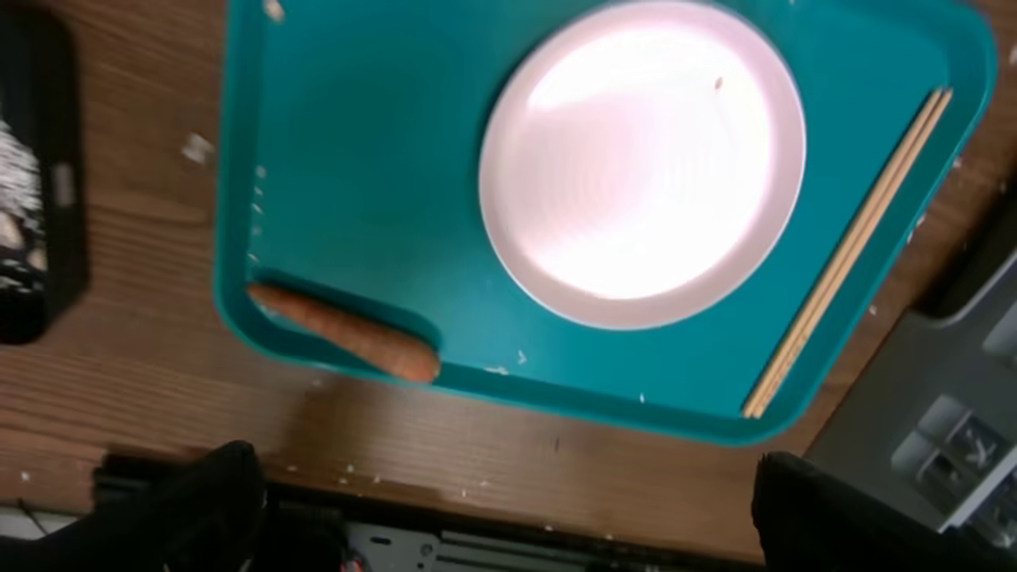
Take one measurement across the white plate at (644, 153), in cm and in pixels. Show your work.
True size ≈ 19.0 cm
Opposite edges: (480, 164), (803, 164)
Size in the image = 803 − 480 = 323 px
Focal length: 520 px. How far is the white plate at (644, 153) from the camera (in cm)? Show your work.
Distance = focal length × true size ÷ size in the image = 520 × 19.0 ÷ 323 = 30.6 cm
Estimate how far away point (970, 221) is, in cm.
34.3
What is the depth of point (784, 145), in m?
0.301
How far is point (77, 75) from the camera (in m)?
0.273
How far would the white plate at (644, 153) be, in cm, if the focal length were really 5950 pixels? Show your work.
Distance = focal length × true size ÷ size in the image = 5950 × 19.0 ÷ 323 = 350.0 cm
